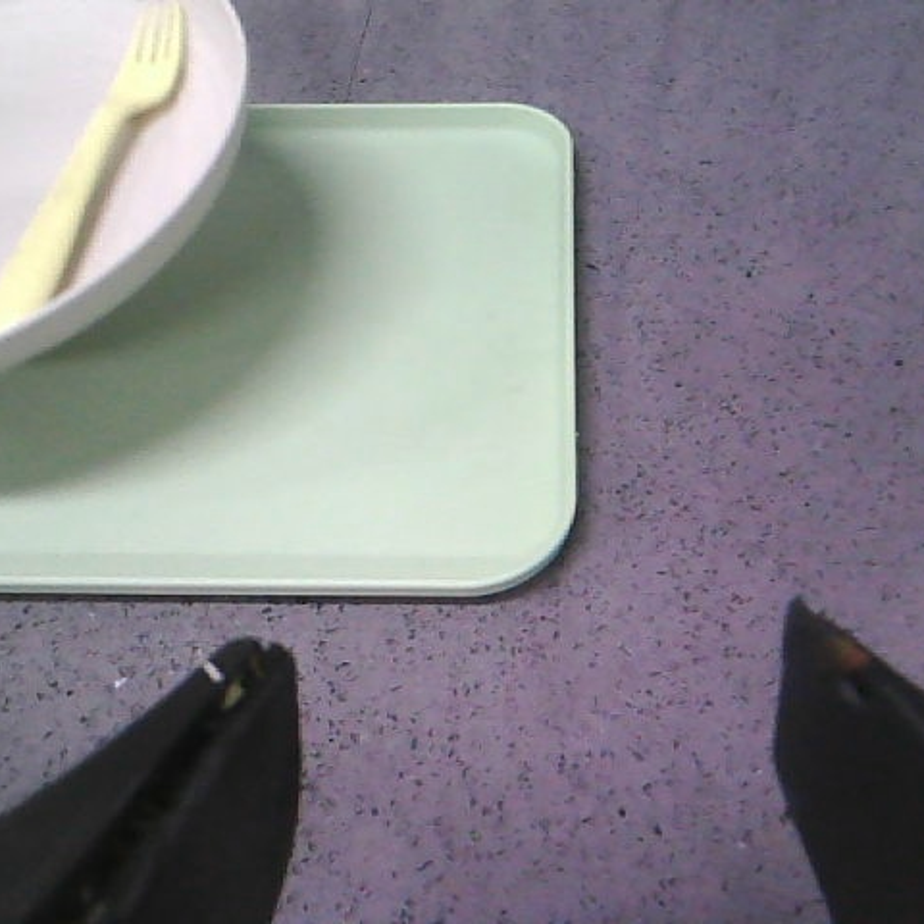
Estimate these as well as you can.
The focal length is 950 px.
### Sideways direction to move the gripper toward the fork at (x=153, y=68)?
left

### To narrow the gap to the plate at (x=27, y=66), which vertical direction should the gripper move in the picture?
up

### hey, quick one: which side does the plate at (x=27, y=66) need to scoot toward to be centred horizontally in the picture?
right

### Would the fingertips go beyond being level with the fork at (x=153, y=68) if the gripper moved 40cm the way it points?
yes

